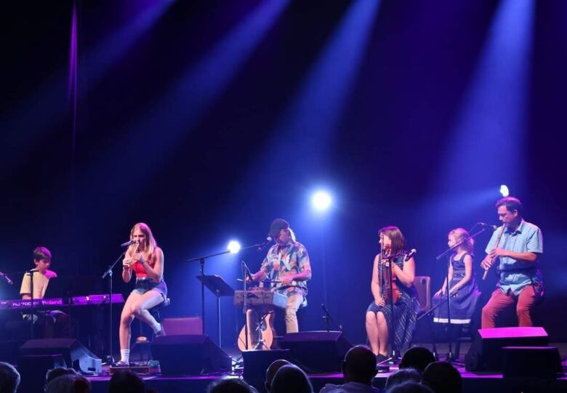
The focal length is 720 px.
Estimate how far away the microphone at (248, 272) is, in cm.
969.5
